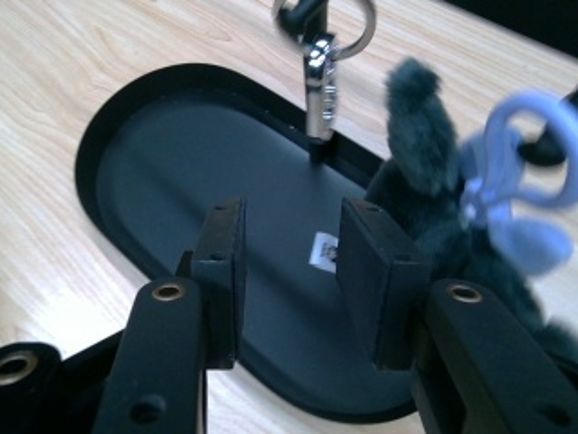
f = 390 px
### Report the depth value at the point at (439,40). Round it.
13 inches

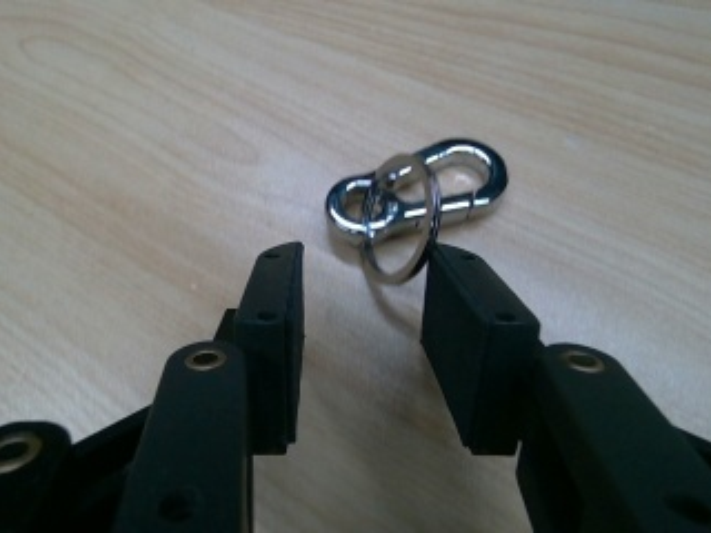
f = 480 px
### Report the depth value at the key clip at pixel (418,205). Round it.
4 inches

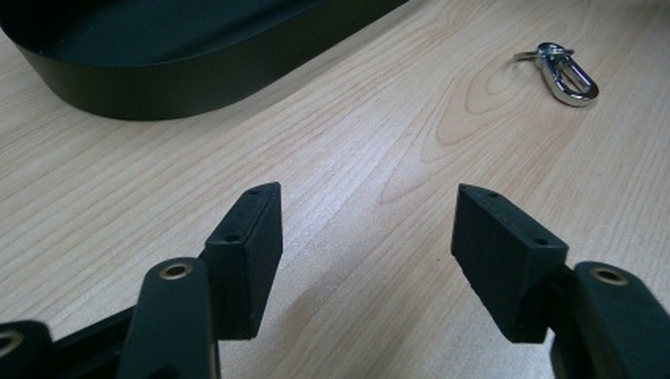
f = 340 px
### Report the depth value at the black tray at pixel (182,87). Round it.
6 inches

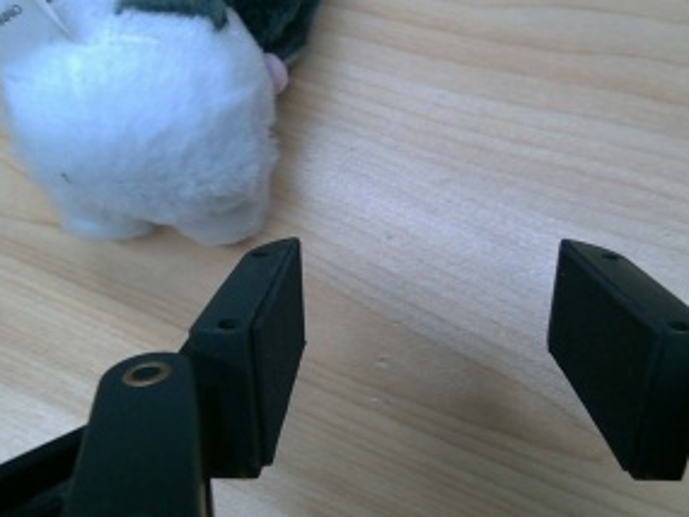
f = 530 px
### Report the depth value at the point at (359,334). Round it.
5 inches

